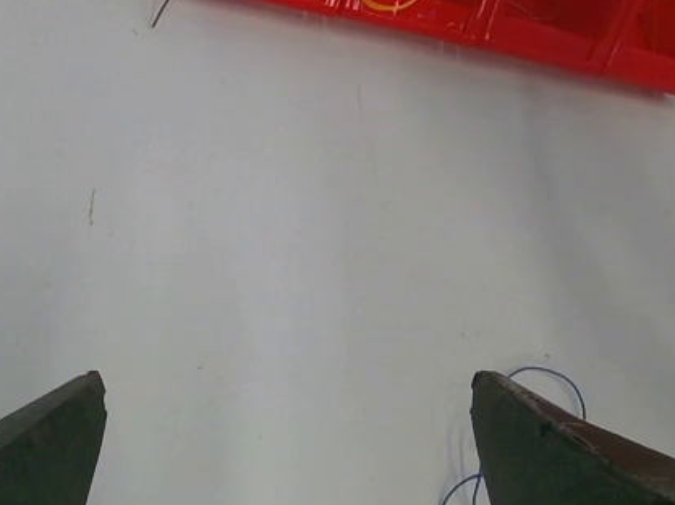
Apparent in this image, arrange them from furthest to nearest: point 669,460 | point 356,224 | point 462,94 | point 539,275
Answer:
point 462,94 > point 539,275 > point 356,224 > point 669,460

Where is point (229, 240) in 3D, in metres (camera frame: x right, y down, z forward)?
(-0.073, -0.008, 0.421)

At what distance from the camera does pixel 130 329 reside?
1.223 feet

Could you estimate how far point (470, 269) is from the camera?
48.1 centimetres

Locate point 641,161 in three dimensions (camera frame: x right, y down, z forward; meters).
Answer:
(0.274, -0.081, 0.598)

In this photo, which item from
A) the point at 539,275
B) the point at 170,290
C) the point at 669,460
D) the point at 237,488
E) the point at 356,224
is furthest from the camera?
the point at 539,275

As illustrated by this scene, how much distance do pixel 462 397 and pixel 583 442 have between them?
0.346 m

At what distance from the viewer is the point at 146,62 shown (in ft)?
1.493

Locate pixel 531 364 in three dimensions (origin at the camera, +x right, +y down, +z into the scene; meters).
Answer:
(0.141, 0.082, 0.465)

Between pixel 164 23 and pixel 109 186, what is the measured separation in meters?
0.145

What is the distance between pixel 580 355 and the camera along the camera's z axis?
1.587 ft

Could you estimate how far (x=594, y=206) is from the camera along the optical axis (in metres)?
0.552

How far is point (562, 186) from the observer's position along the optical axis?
1.802 ft

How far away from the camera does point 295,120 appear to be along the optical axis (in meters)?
0.480

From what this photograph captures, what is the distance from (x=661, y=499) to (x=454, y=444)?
35.8 centimetres

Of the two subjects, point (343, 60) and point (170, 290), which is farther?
point (343, 60)

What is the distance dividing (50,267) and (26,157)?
7.7cm

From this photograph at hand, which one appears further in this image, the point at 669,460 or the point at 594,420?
the point at 594,420

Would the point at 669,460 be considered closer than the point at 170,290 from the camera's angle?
Yes

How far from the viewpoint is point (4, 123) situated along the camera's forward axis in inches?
15.68

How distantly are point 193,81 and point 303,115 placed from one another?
8.4cm

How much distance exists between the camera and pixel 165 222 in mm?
410

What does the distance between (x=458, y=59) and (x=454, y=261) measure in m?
0.195
